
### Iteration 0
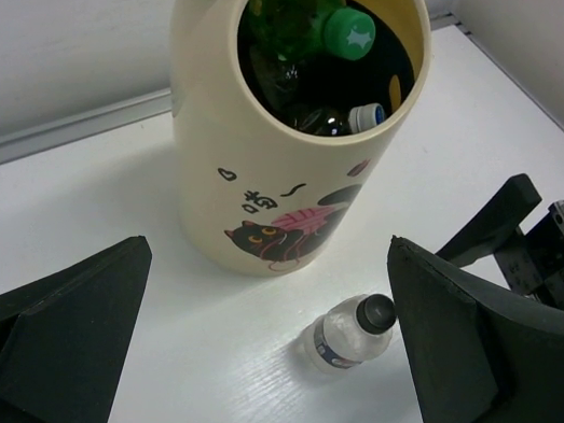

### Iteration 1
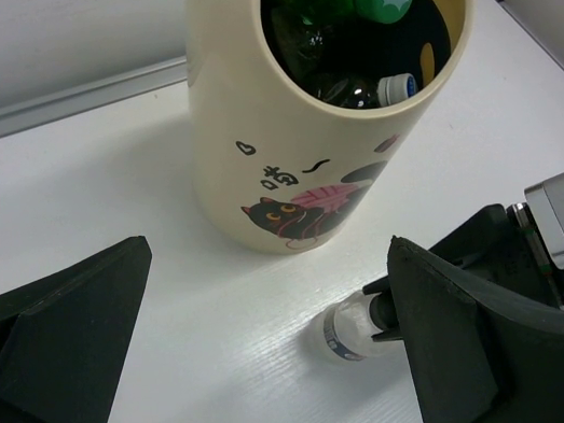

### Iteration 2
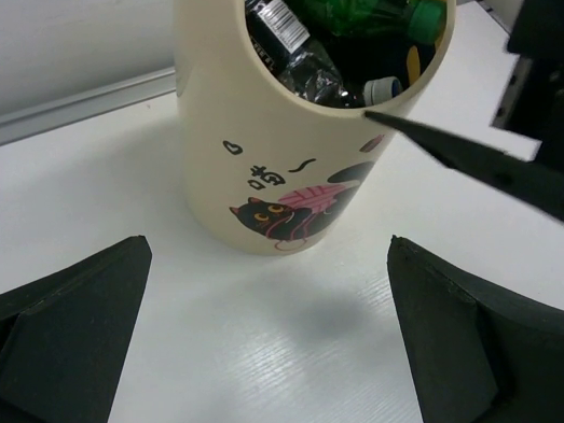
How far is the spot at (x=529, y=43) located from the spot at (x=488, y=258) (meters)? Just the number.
0.366
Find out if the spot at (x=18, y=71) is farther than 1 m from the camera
no
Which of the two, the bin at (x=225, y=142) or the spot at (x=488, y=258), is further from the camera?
spot at (x=488, y=258)
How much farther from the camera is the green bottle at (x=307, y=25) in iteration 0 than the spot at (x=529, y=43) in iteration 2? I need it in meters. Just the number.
0.064
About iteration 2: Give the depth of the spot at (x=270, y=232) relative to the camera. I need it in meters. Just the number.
0.412
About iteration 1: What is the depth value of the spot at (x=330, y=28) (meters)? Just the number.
0.327
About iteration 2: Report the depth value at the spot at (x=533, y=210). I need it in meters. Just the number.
0.577
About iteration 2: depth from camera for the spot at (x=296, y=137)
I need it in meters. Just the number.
0.272
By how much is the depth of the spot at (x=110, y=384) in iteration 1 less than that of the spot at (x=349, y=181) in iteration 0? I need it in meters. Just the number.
0.226
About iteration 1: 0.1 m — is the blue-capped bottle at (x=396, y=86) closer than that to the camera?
no
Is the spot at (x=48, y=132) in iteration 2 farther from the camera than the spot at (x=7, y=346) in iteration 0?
yes
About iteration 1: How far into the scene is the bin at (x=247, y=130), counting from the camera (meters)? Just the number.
0.296
